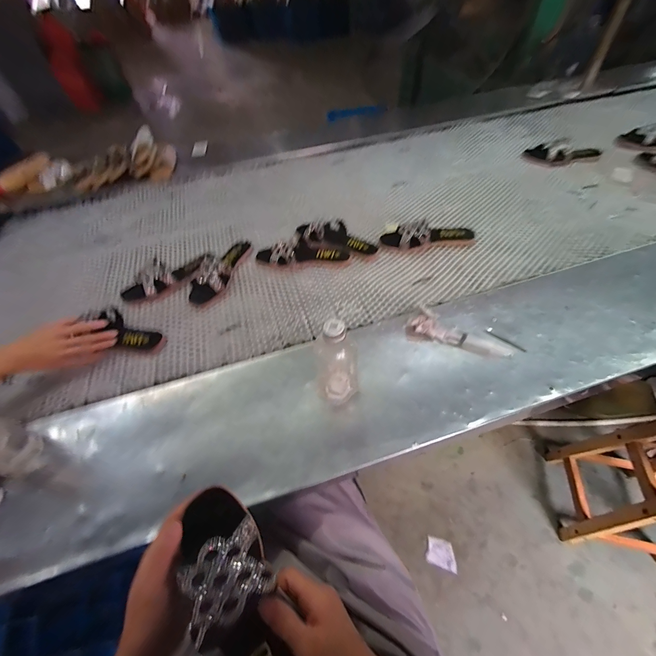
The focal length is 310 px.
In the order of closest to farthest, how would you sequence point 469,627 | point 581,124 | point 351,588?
point 351,588 < point 469,627 < point 581,124

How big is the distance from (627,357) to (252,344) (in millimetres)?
701

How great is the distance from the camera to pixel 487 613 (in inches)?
36.34

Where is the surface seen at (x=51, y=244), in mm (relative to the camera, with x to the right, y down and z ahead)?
(-929, -282, 1037)

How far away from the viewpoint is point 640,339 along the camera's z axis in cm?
57.2

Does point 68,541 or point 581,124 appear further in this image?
point 581,124

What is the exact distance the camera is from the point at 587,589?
925 mm

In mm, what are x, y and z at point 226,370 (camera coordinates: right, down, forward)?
(-197, 83, 603)

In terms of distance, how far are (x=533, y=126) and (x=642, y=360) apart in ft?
3.55

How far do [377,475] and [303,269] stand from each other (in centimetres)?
80.4

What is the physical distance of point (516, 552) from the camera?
992mm

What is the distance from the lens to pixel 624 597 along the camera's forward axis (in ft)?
2.99

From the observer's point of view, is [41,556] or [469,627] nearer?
[41,556]

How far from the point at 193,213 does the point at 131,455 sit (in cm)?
73.0

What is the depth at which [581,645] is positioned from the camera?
0.88 metres

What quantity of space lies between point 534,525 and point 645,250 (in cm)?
93.2

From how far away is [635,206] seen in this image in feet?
2.86

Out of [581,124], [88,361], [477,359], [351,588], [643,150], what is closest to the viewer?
[351,588]

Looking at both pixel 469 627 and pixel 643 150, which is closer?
pixel 469 627

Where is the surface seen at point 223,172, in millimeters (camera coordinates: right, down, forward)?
(-369, -550, 1094)

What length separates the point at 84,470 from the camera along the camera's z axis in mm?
507

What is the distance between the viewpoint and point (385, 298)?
0.71 m

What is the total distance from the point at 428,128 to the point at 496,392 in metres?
1.15
